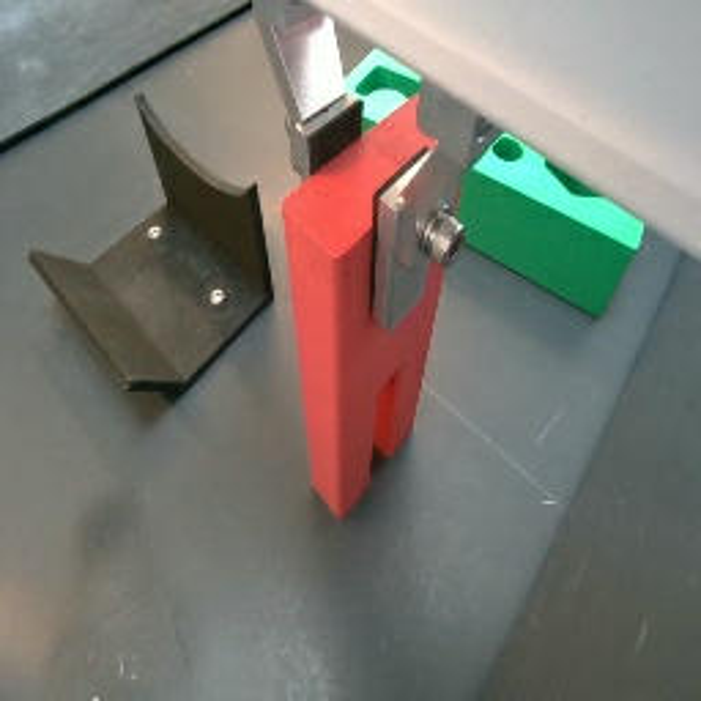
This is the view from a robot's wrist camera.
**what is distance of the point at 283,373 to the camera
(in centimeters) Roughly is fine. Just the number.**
28

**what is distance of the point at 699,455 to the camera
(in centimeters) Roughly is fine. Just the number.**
20

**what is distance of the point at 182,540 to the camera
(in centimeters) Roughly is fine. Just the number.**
23

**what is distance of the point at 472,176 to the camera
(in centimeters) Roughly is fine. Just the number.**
29

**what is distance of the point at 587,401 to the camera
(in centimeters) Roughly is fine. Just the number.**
26

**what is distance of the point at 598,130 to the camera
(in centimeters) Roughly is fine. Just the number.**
6

